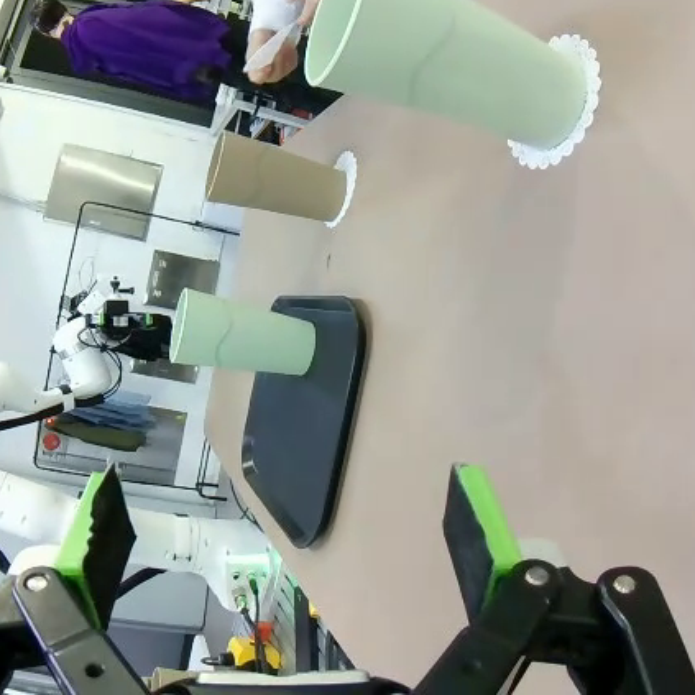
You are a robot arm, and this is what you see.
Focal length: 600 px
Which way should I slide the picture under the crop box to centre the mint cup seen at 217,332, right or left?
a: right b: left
a
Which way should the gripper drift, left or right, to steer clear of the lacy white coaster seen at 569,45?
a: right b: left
b
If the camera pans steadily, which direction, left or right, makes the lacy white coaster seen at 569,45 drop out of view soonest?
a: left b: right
a
